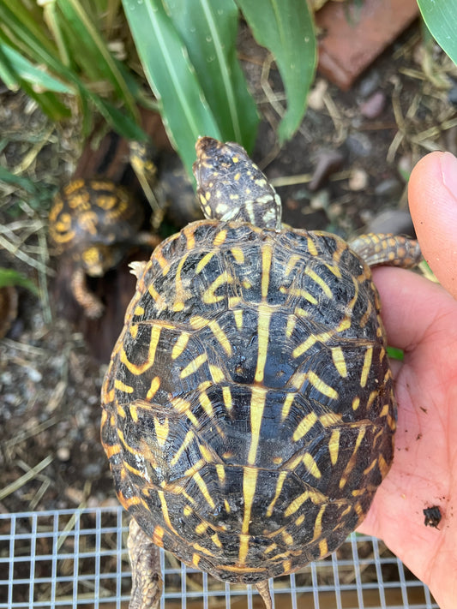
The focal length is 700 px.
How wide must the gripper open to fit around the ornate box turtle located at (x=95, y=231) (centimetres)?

8.3 centimetres

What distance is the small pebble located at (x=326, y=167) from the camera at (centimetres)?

43.6 centimetres

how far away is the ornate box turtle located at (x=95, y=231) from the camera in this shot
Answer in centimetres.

42.9 centimetres

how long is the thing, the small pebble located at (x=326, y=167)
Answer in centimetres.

3.0 centimetres

